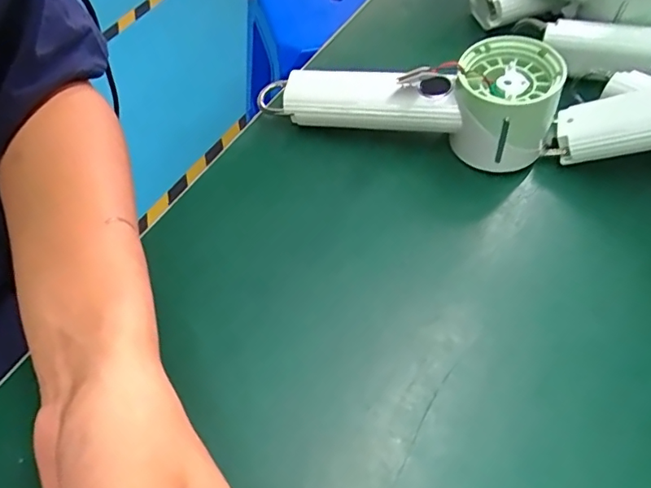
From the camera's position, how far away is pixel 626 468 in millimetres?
267

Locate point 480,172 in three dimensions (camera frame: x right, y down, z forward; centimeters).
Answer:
(10.5, -4.8, 35.1)

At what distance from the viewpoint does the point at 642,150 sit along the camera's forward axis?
0.339 metres

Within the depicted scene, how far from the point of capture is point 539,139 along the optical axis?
0.337 metres

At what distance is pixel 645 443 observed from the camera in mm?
272

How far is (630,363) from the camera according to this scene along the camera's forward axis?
0.937ft

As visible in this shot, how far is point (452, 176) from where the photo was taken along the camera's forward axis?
35.7cm

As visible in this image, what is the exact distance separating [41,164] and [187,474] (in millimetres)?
204

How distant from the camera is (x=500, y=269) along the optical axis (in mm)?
311

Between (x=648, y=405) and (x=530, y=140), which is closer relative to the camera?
(x=648, y=405)

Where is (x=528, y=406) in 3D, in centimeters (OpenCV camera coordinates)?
(11.1, 8.9, 28.5)

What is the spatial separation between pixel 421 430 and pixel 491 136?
7.15 inches

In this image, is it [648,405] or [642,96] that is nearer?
[648,405]

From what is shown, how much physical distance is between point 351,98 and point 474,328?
0.534ft

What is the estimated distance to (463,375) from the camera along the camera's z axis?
0.278 metres

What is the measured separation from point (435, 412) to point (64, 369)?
17.7 centimetres

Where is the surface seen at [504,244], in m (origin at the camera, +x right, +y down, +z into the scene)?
(0.110, 0.000, 0.320)

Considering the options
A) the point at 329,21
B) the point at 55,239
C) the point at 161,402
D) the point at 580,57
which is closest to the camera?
the point at 161,402

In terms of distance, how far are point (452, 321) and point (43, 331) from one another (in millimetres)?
209

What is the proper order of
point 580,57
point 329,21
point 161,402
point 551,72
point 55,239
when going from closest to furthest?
point 161,402 → point 55,239 → point 551,72 → point 580,57 → point 329,21

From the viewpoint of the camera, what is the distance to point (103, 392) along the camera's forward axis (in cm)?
19.6

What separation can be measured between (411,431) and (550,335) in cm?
10.1

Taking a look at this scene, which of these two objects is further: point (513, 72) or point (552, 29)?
point (552, 29)
